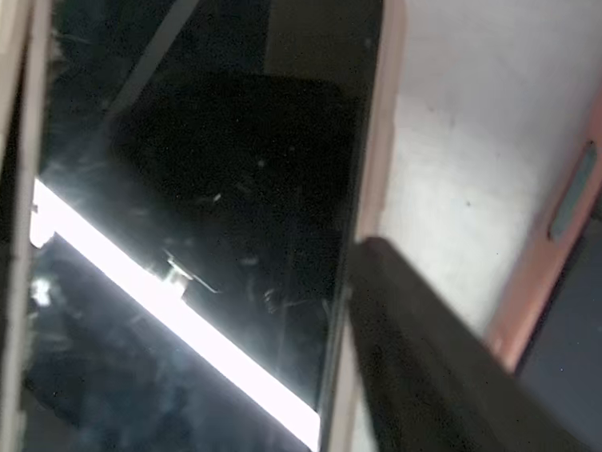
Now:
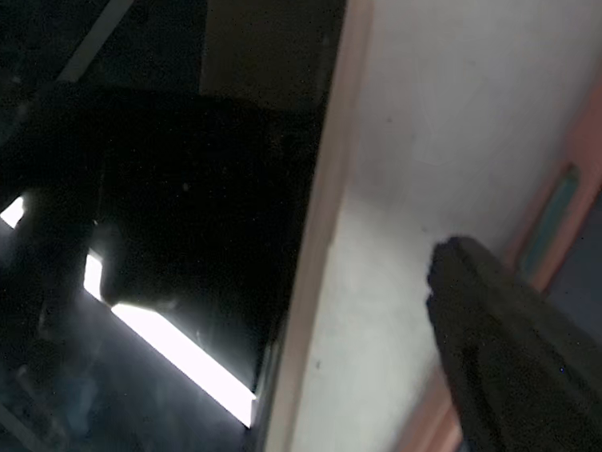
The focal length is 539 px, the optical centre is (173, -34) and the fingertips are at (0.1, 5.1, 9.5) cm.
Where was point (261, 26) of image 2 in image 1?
[313, 22]
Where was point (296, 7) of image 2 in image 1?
[341, 8]
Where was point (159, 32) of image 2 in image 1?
[227, 31]
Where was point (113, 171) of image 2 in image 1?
[197, 146]
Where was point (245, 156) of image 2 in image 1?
[308, 128]
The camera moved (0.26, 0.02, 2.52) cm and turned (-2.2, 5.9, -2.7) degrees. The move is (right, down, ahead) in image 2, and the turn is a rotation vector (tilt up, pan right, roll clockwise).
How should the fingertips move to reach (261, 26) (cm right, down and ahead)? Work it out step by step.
Match in image 1: (313, 22)
Lens distortion: small, but non-square pixels can throw off triangulation
Depth ≈ 9.6 cm
Right of the camera = (x - centre x) × depth / focal length = (261 - 173) × 9.6 / 539 = 1.6 cm
Down from the camera = (y - centre y) × depth / focal length = (26 - (-34)) × 9.6 / 539 = 1.1 cm
Offset = (right, down, depth) - fingertips = (1.6, 1.1, 9.6) - (0.1, 5.1, 9.5) = (1.5, -4.0, 0.1) cm
Between the fingers? no
